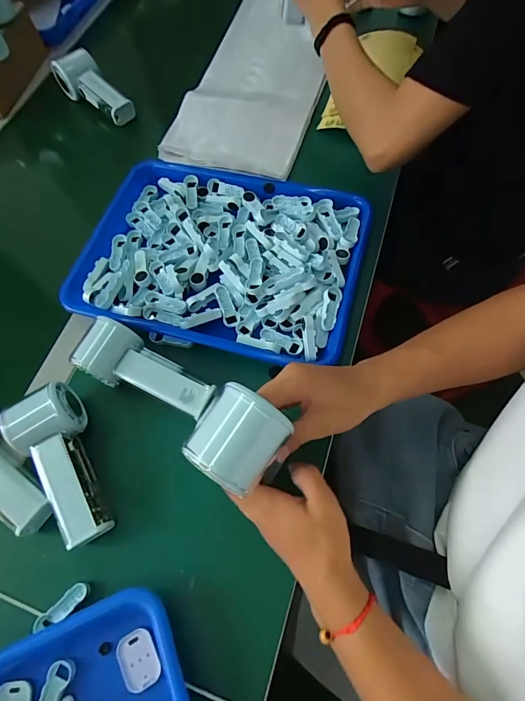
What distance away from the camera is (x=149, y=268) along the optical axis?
452 millimetres

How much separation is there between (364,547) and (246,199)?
42.5cm

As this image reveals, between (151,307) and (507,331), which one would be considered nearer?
(507,331)

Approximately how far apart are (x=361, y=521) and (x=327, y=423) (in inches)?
6.16

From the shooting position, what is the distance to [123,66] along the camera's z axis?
1013mm

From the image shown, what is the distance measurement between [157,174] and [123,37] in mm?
735

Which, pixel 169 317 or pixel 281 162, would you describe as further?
pixel 281 162

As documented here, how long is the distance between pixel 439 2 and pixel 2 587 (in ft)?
3.01

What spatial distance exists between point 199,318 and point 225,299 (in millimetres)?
38

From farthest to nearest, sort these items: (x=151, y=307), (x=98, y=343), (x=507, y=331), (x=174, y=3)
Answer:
1. (x=174, y=3)
2. (x=151, y=307)
3. (x=98, y=343)
4. (x=507, y=331)

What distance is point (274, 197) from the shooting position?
48.5cm

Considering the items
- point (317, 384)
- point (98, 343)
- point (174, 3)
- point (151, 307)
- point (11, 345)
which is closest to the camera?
point (317, 384)

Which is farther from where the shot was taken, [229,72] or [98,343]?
[229,72]

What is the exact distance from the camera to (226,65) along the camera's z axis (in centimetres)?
59.1

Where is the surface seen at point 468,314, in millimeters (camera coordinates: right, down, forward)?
(194, -33, 355)

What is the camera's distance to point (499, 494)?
30.7 cm

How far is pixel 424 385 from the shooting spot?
34.0cm

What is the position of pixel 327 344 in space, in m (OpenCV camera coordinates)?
(0.071, -0.006, 0.410)

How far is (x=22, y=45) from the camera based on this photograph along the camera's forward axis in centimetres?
58.7

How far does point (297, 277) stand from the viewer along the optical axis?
0.42m

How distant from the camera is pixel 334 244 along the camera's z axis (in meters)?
0.45

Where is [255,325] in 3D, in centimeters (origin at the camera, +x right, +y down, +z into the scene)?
(-0.8, -2.9, 43.0)

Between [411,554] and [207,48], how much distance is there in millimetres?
1246
